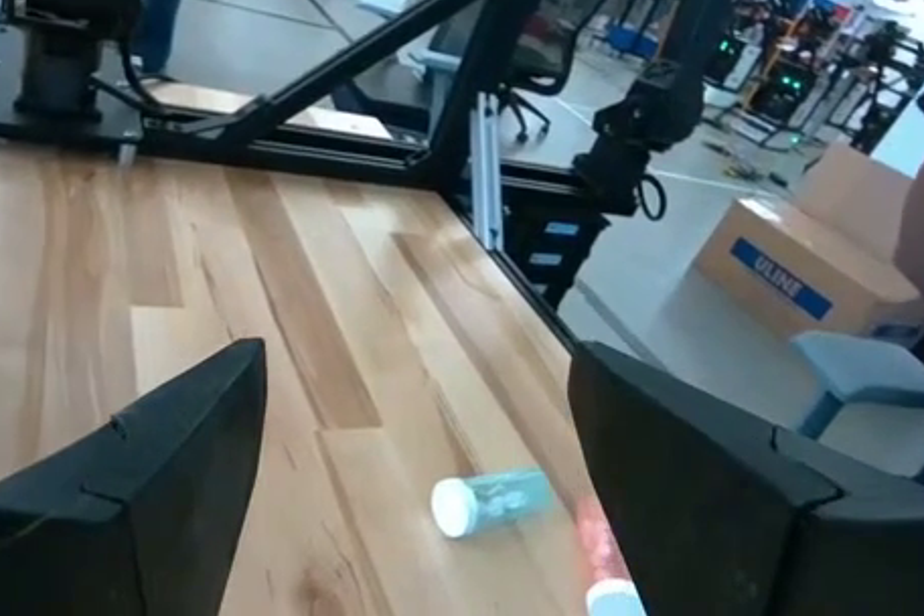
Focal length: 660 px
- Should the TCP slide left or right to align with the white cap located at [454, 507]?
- Right.
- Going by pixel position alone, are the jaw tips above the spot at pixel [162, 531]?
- Yes.
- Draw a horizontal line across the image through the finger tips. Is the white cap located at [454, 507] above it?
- No.
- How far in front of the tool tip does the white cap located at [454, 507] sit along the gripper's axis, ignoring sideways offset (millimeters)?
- Approx. 165 mm.
